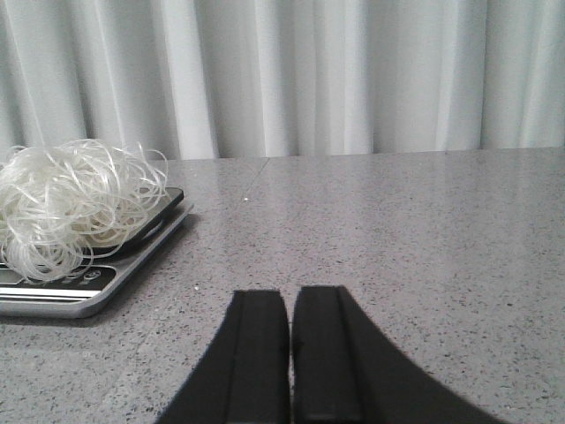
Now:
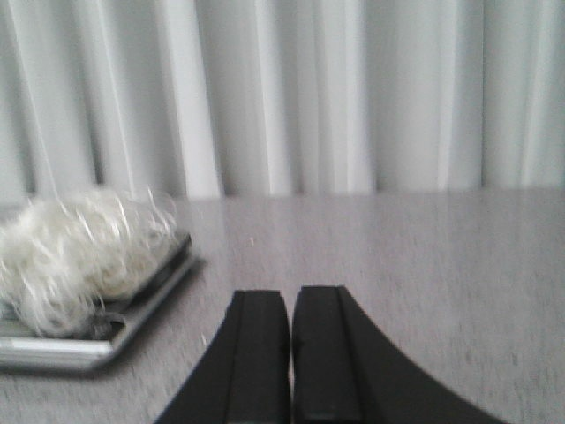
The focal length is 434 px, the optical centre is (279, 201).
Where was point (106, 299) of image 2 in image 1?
[95, 247]
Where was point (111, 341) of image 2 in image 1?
[101, 289]
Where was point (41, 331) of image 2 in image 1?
[28, 275]
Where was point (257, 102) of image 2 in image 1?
[252, 58]
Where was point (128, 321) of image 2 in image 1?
[118, 270]
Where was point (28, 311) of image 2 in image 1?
[14, 255]
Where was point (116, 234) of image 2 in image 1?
[106, 186]
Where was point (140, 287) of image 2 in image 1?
[131, 237]
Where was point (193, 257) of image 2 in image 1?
[186, 213]
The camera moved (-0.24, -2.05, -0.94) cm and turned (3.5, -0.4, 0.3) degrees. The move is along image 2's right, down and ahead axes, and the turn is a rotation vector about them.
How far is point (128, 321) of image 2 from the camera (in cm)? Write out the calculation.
Match in image 1: (118, 270)
Lens distortion: small
With the camera's turn undone = (118, 270) rotated by (-3.5, 0.4, -0.3) degrees = (120, 298)
Shift in y = 298 - 321 = -23 px
Pixels from centre = 298 - 201 = 97 px
Depth = (focal length * move down - pixels from centre * move ahead) / shift = (434 * (-2.05) - 97 * (-0.94)) / (-23) = (-889.7 - (-91.18)) / (-23) = -798.52 / (-23) = 34.7 cm
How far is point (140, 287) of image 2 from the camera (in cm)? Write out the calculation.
Match in image 1: (131, 237)
Lens distortion: small
With the camera's turn undone = (131, 237) rotated by (-3.5, 0.4, -0.3) degrees = (134, 265)
Shift in y = 265 - 287 = -22 px
Pixels from centre = 265 - 201 = 64 px
Depth = (focal length * move down - pixels from centre * move ahead) / shift = (434 * (-2.05) - 64 * (-0.94)) / (-22) = (-889.7 - (-60.16)) / (-22) = -829.54 / (-22) = 37.7 cm
